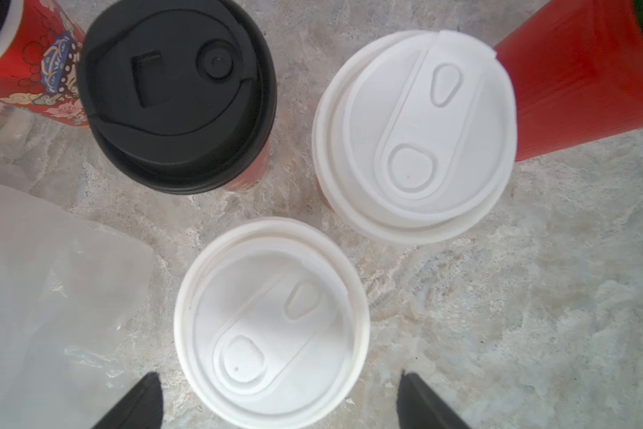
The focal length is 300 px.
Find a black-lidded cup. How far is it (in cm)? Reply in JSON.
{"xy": [176, 73], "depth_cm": 13.2}
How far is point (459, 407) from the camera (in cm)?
30.2
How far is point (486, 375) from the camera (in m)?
0.302
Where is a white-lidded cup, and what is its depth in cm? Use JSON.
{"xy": [416, 133], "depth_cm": 12.9}
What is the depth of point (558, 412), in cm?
30.1
